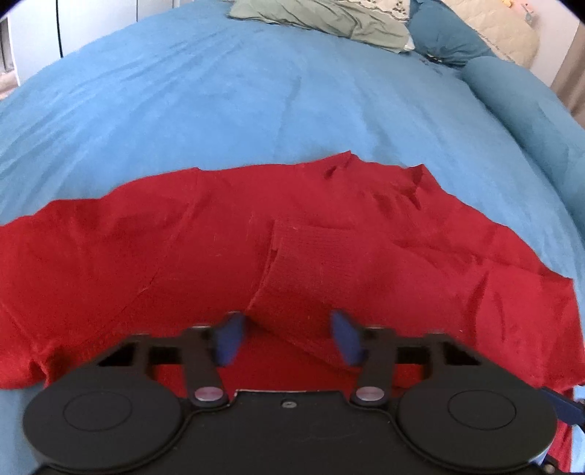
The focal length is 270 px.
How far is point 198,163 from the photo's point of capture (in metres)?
0.22

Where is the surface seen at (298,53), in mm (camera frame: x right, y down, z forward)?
(16, -422, 457)

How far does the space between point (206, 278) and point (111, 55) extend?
548 millimetres

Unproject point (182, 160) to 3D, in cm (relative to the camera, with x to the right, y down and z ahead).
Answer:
(-9.7, -8.5, 22.1)

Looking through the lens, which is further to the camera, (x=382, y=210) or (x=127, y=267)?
(x=382, y=210)

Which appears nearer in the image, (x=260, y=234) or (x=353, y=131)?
(x=260, y=234)

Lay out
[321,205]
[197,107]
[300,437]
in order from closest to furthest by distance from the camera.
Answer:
[300,437], [321,205], [197,107]

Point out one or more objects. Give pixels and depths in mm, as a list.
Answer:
- ribbed cuff (307,270): 157 mm
- blue bed (256,110): 287 mm

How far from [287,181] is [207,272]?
10.2 cm

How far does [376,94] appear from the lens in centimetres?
39.3

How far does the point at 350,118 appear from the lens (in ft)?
1.04

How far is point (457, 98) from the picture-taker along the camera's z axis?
53.2 cm

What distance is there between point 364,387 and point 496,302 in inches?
7.38

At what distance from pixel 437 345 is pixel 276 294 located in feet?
0.30

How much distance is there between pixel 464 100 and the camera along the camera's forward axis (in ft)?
1.77

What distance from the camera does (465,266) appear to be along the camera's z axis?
7.39 inches

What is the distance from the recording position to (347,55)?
1.708ft

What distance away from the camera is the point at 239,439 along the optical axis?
4.6cm
